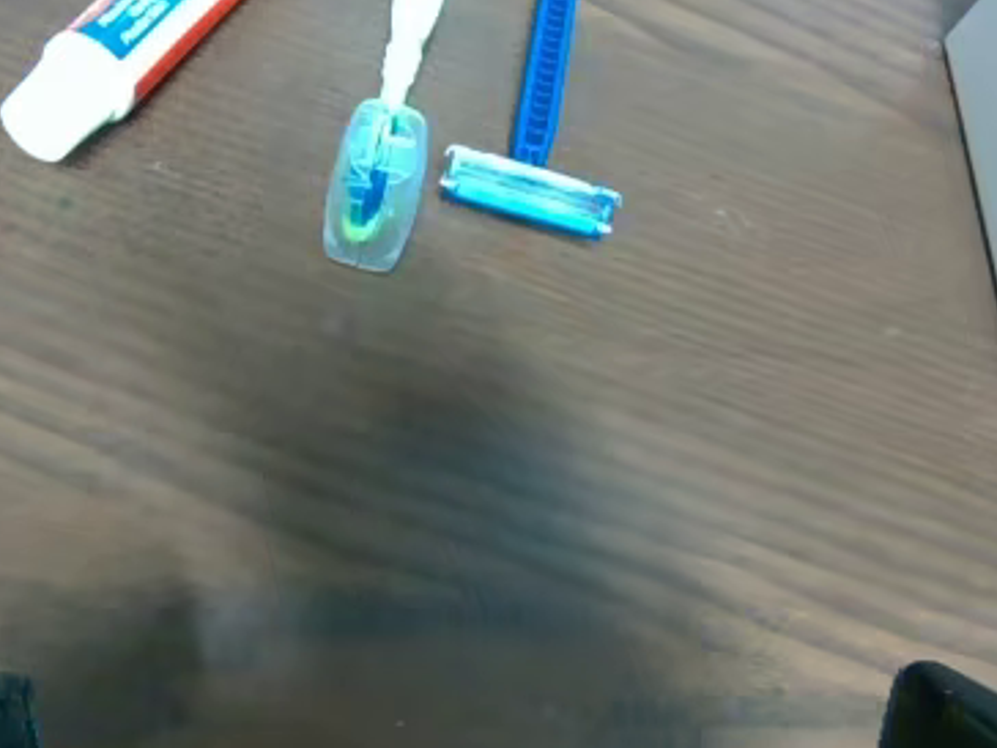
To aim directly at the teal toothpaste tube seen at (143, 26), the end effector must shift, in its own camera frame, up.
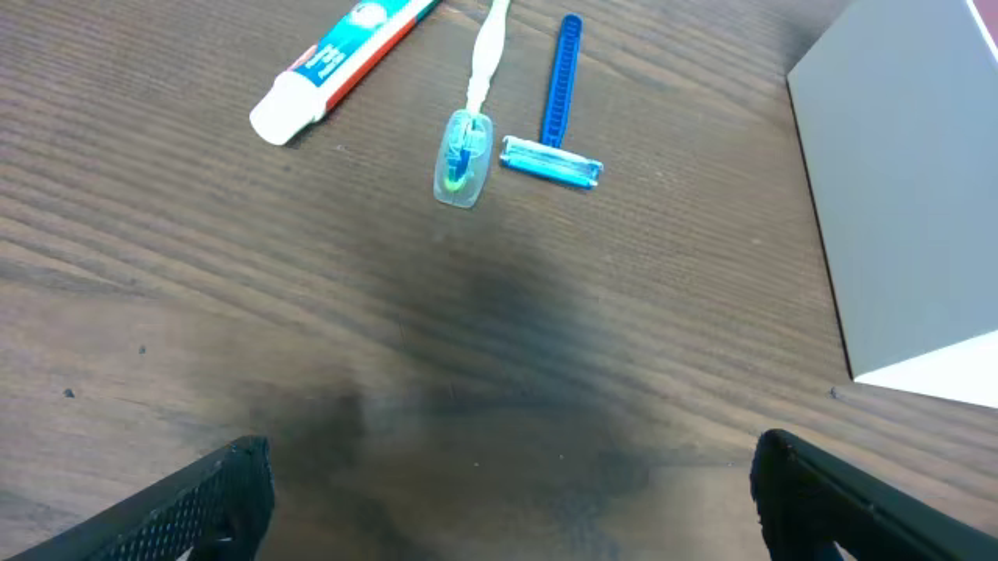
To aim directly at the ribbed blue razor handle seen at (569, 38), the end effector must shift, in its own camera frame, up.
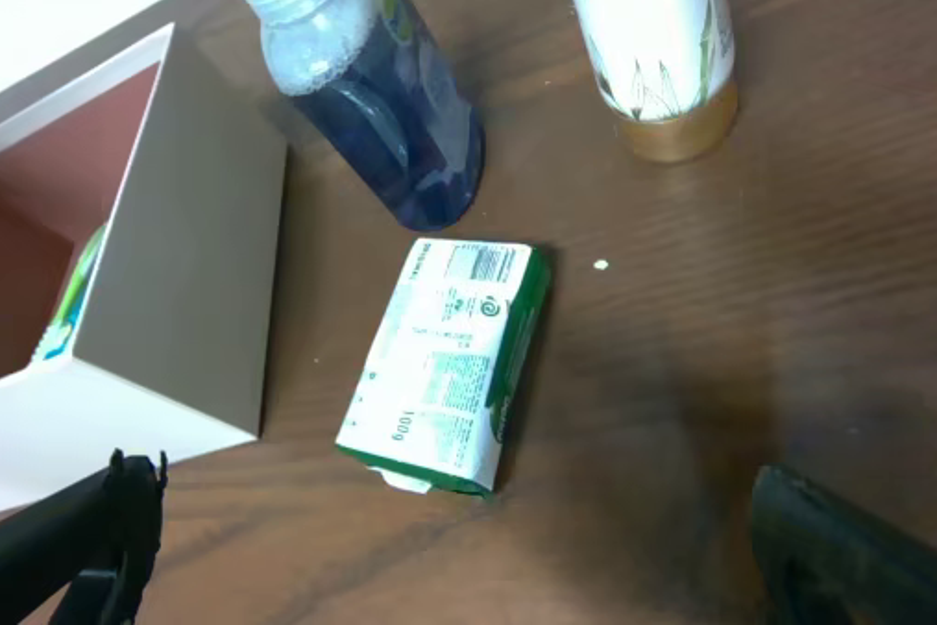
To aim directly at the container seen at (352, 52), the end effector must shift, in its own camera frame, up.
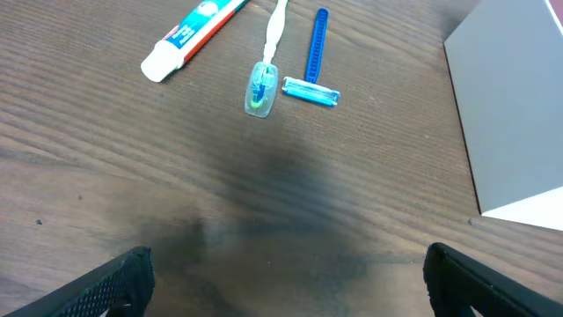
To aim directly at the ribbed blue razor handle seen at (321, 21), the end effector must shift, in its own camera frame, up.
